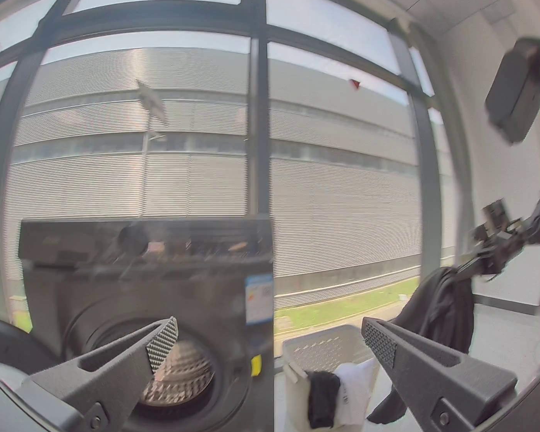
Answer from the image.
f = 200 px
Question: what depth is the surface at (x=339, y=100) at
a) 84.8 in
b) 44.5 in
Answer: b

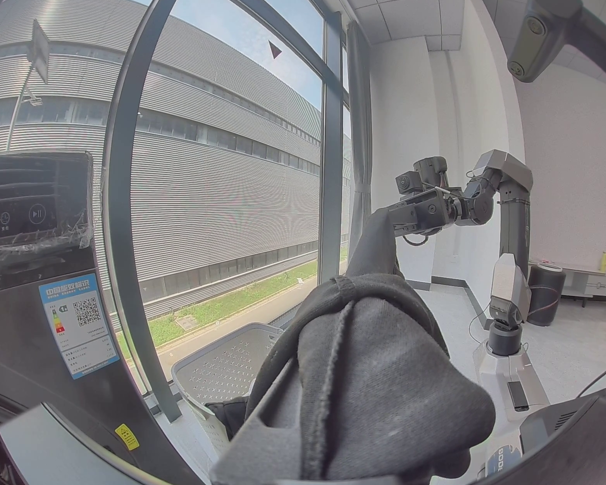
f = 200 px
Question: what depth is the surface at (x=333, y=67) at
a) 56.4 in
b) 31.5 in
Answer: a

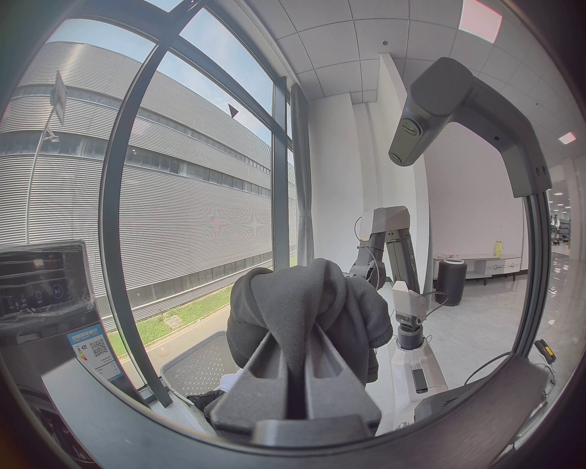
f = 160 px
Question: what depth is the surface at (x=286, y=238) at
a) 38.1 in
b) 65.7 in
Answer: b

